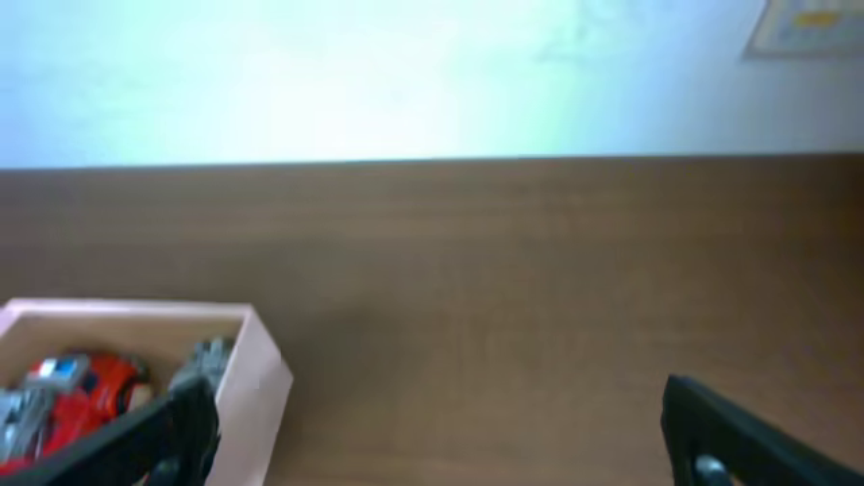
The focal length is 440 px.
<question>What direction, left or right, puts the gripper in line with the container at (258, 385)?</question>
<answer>Hmm, left.</answer>
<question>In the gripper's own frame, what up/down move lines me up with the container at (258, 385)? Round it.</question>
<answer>It's 16 centimetres down in the gripper's frame.</answer>
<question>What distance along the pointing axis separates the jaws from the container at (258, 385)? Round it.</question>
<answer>17 centimetres ahead.</answer>
